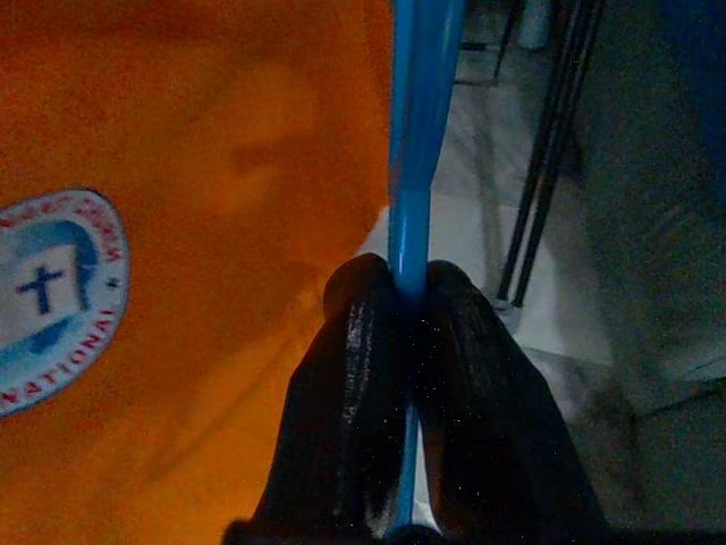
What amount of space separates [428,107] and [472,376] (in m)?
0.041

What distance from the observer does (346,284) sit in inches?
3.31

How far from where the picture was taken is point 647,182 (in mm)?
521

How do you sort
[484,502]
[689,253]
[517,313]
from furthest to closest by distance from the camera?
[517,313] > [689,253] > [484,502]

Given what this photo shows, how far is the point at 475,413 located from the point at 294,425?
0.024 m

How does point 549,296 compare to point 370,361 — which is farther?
point 549,296

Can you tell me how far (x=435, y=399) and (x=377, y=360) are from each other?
0.013 m

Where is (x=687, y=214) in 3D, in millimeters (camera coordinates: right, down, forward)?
(323, -52, 455)

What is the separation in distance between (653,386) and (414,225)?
58.1 centimetres

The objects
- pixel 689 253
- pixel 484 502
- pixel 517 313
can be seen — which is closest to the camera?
pixel 484 502

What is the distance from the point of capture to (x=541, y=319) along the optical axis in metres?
0.830

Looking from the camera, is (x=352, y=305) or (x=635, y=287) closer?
(x=352, y=305)

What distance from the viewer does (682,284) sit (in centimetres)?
46.1

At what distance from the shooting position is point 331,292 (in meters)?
0.089

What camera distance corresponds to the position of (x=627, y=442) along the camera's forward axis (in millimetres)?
663

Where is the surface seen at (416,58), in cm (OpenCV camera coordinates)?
(0.8, -3.1, 6.8)

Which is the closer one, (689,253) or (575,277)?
(689,253)

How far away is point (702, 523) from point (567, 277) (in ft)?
1.476

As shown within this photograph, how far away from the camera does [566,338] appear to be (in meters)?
0.809

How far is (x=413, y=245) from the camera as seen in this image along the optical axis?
85 mm

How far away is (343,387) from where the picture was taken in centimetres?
6.1

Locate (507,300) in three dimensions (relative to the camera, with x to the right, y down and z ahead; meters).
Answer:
(0.253, 0.059, 0.807)

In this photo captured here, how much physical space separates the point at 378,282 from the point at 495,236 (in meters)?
0.878
